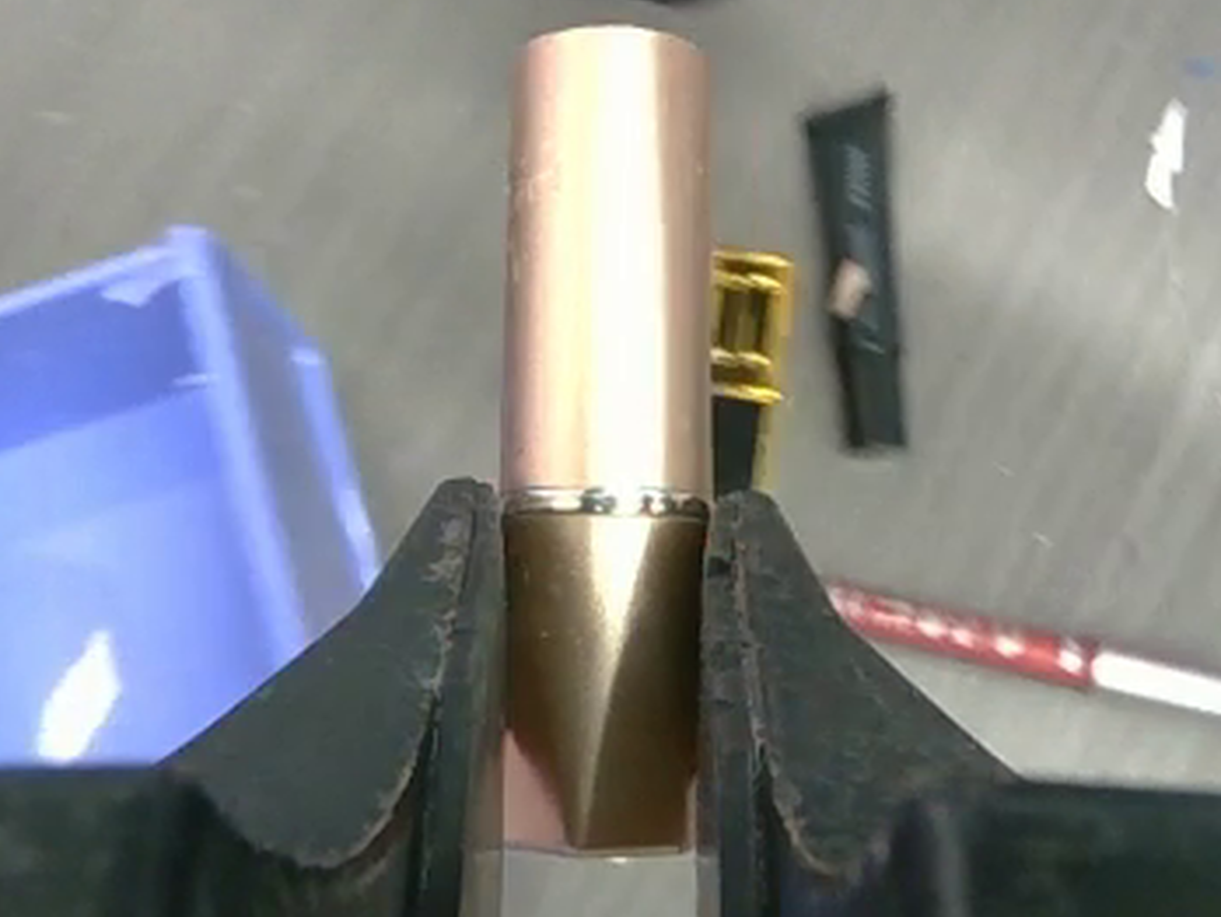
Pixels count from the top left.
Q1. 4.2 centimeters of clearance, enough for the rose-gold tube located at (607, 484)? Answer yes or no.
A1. yes

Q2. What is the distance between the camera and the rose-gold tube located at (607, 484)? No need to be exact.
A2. ~14 centimeters

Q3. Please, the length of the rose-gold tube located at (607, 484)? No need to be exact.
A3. ~8 centimeters

